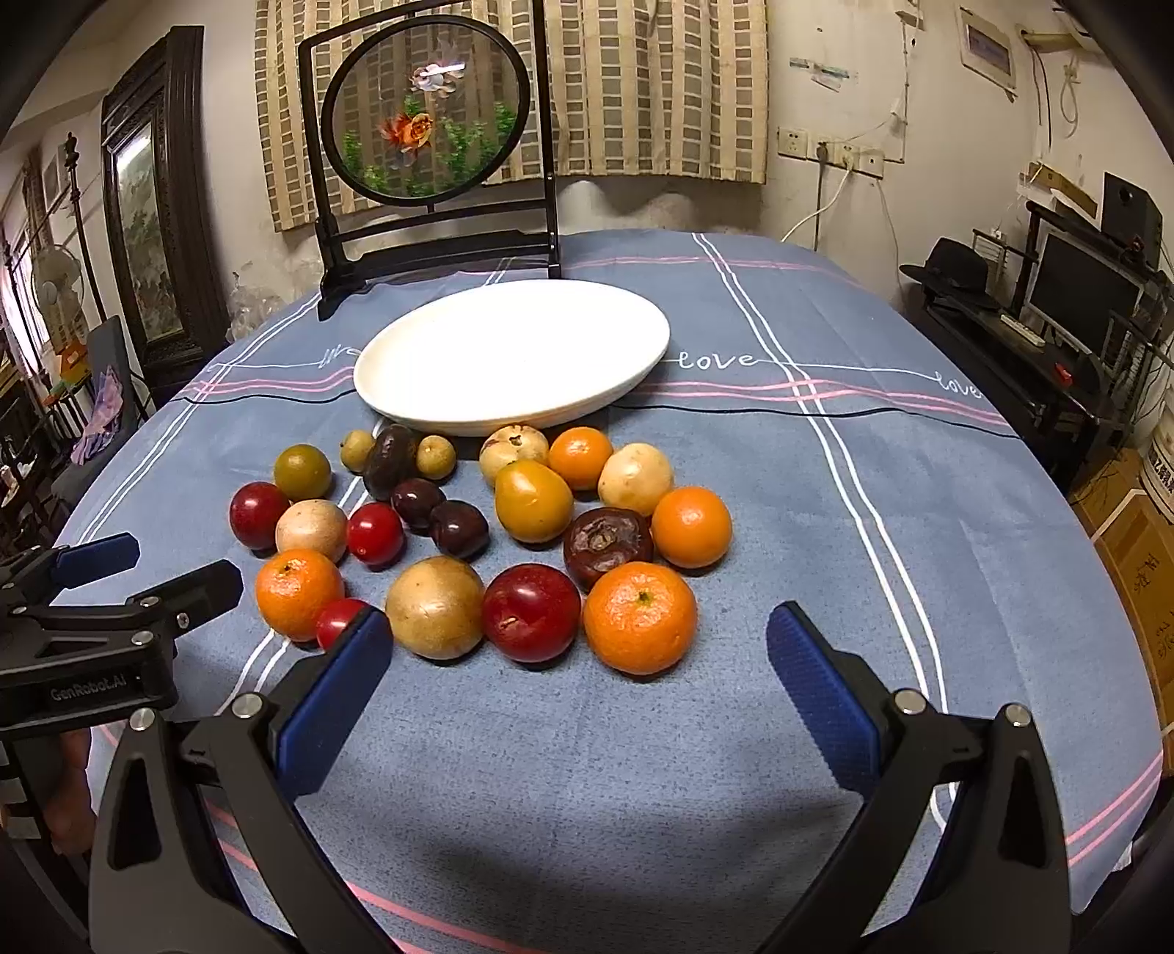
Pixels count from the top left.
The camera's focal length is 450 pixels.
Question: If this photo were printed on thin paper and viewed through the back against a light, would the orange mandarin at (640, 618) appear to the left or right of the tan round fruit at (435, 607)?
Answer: left

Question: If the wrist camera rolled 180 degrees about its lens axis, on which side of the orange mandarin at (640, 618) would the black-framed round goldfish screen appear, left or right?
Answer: right

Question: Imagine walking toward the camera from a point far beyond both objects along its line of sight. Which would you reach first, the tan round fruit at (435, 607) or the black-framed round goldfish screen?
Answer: the black-framed round goldfish screen

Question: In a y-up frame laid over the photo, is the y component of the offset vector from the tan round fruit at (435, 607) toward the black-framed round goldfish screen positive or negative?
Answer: positive

